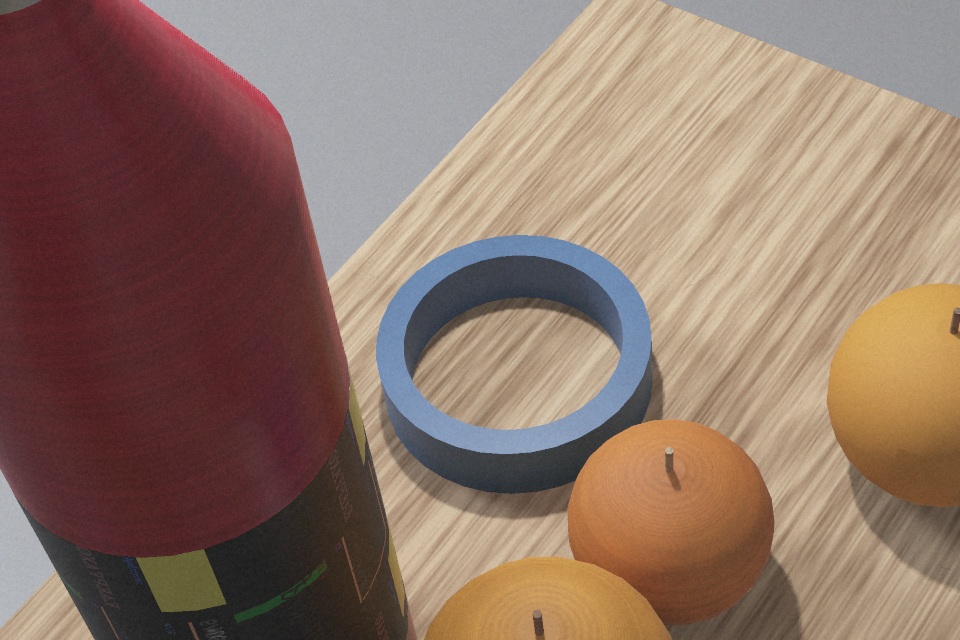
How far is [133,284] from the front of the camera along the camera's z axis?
340mm

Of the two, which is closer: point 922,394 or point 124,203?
point 124,203

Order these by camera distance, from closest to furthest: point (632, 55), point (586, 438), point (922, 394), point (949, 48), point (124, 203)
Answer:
point (124, 203) → point (922, 394) → point (586, 438) → point (632, 55) → point (949, 48)

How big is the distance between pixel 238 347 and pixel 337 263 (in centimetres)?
131.2

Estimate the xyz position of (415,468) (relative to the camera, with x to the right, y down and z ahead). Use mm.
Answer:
(-22, 51, 601)

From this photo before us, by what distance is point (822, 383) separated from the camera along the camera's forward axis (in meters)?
0.607

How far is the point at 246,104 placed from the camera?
363mm

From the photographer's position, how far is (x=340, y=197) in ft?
5.658

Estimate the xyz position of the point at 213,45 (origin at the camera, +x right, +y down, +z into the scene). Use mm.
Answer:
(-288, -297, 1881)

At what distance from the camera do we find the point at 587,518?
1.728ft

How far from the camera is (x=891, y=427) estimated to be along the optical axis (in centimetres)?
53.3

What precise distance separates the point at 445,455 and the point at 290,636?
146mm

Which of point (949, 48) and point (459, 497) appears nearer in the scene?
point (459, 497)

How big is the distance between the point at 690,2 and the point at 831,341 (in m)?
1.287

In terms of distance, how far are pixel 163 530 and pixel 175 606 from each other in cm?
3.5

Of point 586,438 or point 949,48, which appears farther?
point 949,48

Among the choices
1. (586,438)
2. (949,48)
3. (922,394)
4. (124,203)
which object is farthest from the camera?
(949,48)

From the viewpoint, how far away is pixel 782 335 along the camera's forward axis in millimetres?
622

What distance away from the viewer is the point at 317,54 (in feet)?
6.093

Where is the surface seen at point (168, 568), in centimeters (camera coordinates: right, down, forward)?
(-7.3, 5.8, 40.8)

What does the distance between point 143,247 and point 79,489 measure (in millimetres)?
72

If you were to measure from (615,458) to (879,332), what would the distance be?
93mm

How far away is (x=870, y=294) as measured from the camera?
62.9 cm
